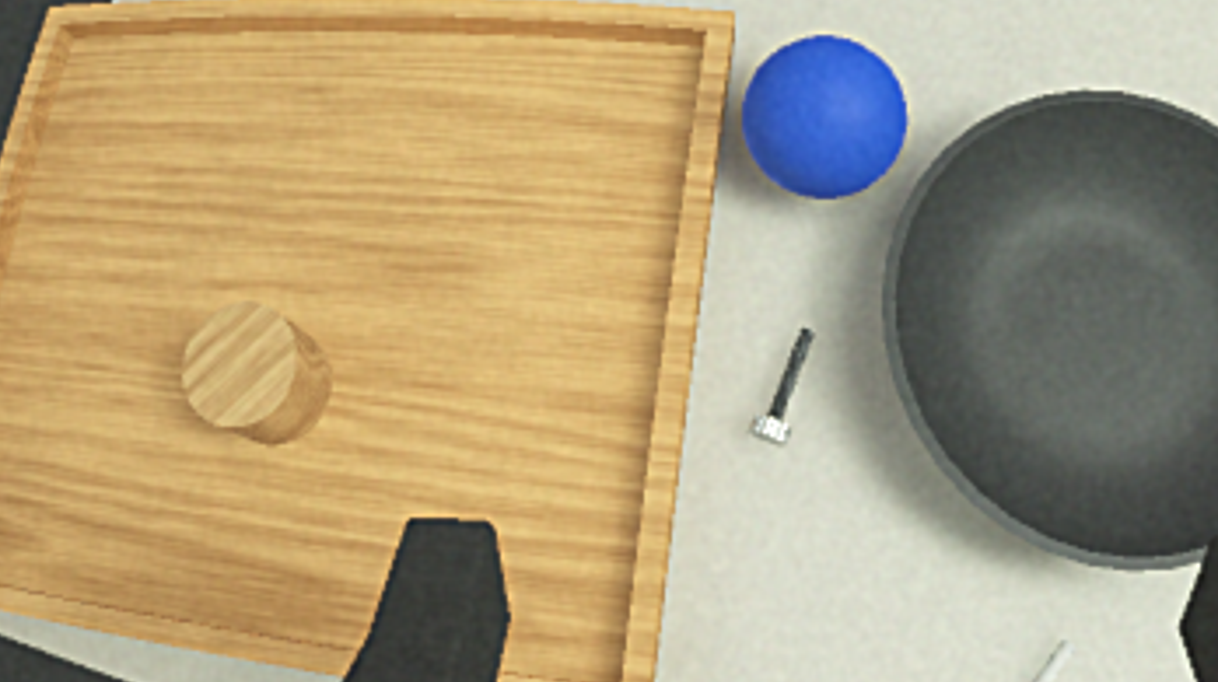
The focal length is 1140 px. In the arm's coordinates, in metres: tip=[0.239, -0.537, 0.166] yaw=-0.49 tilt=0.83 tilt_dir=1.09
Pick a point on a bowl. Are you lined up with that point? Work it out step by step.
Bowl: pixel (1114, 330)
Spot straight below the gripper: (791, 620)
Error right in the image ~ 0.080 m
Error up in the image ~ 0.072 m
Image right, in the arm's axes = (cos(yaw), sin(yaw)) = (cos(-0.49), sin(-0.49)) = (0.882, -0.471)
Image up, in the arm's axes = (-sin(yaw), cos(yaw)) = (0.471, 0.882)
Move = error right * image right + error up * image up = 0.080 * (0.882, -0.471) + 0.072 * (0.471, 0.882) = (0.104, 0.026) m
Goal = tip + move = (0.239, -0.537) + (0.104, 0.026) = (0.343, -0.511) m
Length of the move = sqrt(0.104**2 + 0.026**2) = 0.107 m
Lined up (within 0.02 m)? 0.107 >= 0.02, so no
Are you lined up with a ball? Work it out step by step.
Ball: pixel (824, 117)
Spot straight below the gripper: (791, 620)
Error right in the image ~ 0.005 m
Error up in the image ~ 0.110 m
Image right, in the arm's axes = (cos(yaw), sin(yaw)) = (cos(-0.49), sin(-0.49)) = (0.882, -0.471)
Image up, in the arm's axes = (-sin(yaw), cos(yaw)) = (0.471, 0.882)
Move = error right * image right + error up * image up = 0.005 * (0.882, -0.471) + 0.110 * (0.471, 0.882) = (0.056, 0.095) m
Goal = tip + move = (0.239, -0.537) + (0.056, 0.095) = (0.295, -0.442) m
Length of the move = sqrt(0.056**2 + 0.095**2) = 0.110 m
Lined up (within 0.02 m)? 0.110 >= 0.02, so no
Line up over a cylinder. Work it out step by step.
Cylinder: pixel (257, 375)
Spot straight below the gripper: (791, 620)
Error right in the image ~ -0.125 m
Error up in the image ~ 0.051 m
Image right, in the arm's axes = (cos(yaw), sin(yaw)) = (cos(-0.49), sin(-0.49)) = (0.882, -0.471)
Image up, in the arm's axes = (-sin(yaw), cos(yaw)) = (0.471, 0.882)
Move = error right * image right + error up * image up = -0.125 * (0.882, -0.471) + 0.051 * (0.471, 0.882) = (-0.086, 0.104) m
Goal = tip + move = (0.239, -0.537) + (-0.086, 0.104) = (0.153, -0.433) m
Length of the move = sqrt((-0.086)**2 + 0.104**2) = 0.135 m
Lined up before the move (within 0.02 m)? 0.135 >= 0.02, so no
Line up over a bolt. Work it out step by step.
Bolt: pixel (782, 396)
Spot straight below the gripper: (791, 620)
Error right in the image ~ -0.003 m
Error up in the image ~ 0.053 m
Image right, in the arm's axes = (cos(yaw), sin(yaw)) = (cos(-0.49), sin(-0.49)) = (0.882, -0.471)
Image up, in the arm's axes = (-sin(yaw), cos(yaw)) = (0.471, 0.882)
Move = error right * image right + error up * image up = -0.003 * (0.882, -0.471) + 0.053 * (0.471, 0.882) = (0.022, 0.048) m
Goal = tip + move = (0.239, -0.537) + (0.022, 0.048) = (0.261, -0.489) m
Length of the move = sqrt(0.022**2 + 0.048**2) = 0.053 m
Lined up before the move (within 0.02 m)? 0.053 >= 0.02, so no
